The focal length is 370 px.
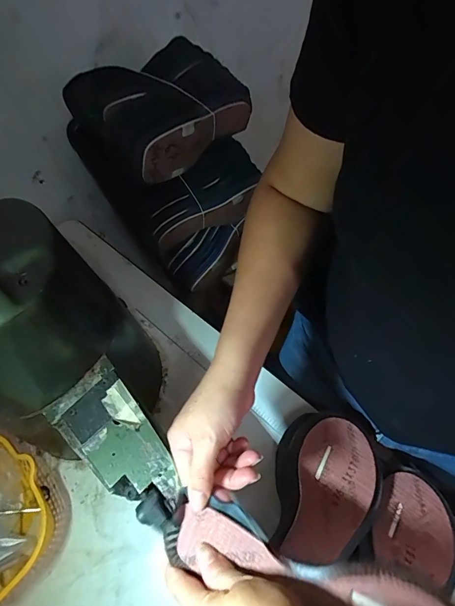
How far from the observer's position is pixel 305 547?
0.40m

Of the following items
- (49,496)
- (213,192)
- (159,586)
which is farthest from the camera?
(213,192)

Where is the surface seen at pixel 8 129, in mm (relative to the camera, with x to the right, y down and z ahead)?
(-376, -297, 636)

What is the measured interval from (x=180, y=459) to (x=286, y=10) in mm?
1279

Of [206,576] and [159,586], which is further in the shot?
[159,586]

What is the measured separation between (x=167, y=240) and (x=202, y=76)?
29.5 centimetres

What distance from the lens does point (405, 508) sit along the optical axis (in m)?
0.43

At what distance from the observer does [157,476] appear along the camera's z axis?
352 mm

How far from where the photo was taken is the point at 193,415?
1.074 ft

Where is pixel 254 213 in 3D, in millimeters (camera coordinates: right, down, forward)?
(29, -99, 409)

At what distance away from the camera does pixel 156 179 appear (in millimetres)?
589

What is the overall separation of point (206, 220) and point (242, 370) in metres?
0.39

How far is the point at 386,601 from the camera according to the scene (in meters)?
0.25

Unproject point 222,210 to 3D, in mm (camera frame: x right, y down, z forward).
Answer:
(-9, -165, 665)

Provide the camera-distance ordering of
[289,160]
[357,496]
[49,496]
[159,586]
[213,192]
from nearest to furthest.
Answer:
[289,160] → [357,496] → [159,586] → [49,496] → [213,192]

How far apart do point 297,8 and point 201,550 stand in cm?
139.0

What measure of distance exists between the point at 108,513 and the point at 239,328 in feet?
1.14

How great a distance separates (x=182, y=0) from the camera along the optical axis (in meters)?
0.81

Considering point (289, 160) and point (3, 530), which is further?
point (3, 530)

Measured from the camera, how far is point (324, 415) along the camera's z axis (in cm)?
49.2

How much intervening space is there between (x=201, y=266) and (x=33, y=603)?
55.6 cm

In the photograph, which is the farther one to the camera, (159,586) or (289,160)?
(159,586)

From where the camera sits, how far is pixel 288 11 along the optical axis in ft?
3.62
